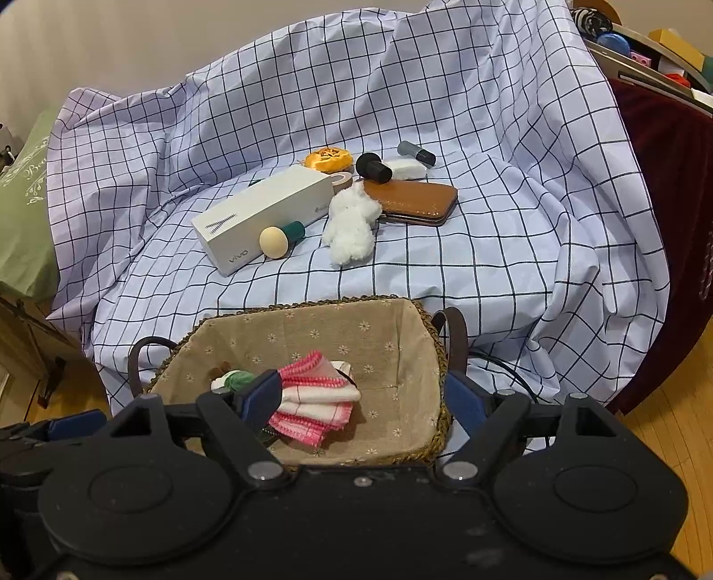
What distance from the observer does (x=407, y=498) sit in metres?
0.049

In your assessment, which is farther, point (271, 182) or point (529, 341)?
point (271, 182)

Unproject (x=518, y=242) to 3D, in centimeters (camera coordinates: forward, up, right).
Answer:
(33.5, 5.5, 16.8)

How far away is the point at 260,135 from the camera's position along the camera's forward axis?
0.571 metres

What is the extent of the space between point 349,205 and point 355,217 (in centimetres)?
2.5

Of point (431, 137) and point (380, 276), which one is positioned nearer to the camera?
point (380, 276)

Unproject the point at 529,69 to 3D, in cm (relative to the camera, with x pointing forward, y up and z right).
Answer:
(35.8, 32.5, 23.9)

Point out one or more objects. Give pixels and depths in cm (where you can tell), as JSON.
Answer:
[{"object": "grey tube", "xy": [416, 152], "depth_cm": 49.2}, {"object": "green toy", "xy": [238, 379]}, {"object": "white bear", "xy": [350, 227], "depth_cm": 34.8}, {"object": "pink-edged cloth", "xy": [321, 406], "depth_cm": 25.7}, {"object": "black-capped bottle", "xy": [374, 167], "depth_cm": 42.5}, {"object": "tape roll", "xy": [340, 179]}]

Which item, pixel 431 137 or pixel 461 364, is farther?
pixel 431 137

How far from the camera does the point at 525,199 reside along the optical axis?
367mm

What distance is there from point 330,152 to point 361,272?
0.263 m

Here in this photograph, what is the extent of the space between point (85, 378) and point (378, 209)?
1.514 meters

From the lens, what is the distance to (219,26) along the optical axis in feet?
1.477

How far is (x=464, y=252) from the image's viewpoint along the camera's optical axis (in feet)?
1.097

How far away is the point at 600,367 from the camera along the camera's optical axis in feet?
0.950

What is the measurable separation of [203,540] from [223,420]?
0.132 feet

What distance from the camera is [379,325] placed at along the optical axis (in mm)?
317

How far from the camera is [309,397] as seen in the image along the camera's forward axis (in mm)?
254
